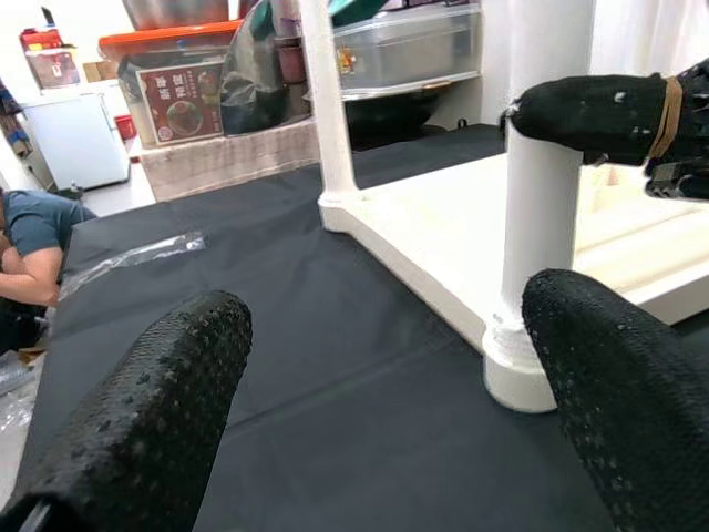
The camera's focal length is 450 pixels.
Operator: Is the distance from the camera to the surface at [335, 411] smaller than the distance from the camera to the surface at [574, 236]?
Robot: No.
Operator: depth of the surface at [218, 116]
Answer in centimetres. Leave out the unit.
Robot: 113.2
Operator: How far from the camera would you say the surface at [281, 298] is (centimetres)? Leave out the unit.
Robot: 40.4
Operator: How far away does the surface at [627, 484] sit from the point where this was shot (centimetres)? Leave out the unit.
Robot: 6.8
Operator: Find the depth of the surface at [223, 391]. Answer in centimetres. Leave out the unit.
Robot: 8.3
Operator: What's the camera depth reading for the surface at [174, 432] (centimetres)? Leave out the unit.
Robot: 6.5
